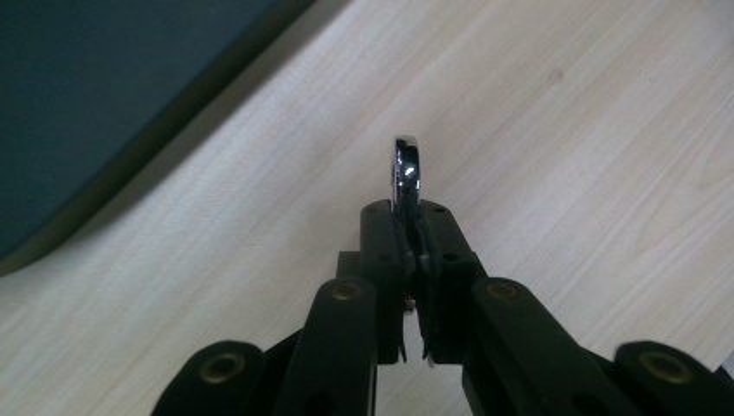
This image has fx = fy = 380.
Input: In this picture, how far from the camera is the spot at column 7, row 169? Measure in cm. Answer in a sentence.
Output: The spot at column 7, row 169 sits about 12.2 centimetres away.
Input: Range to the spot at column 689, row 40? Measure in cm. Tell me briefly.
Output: 15.4 centimetres or so.
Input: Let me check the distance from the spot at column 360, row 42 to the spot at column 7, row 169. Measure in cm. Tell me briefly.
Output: Close to 12.5 centimetres.
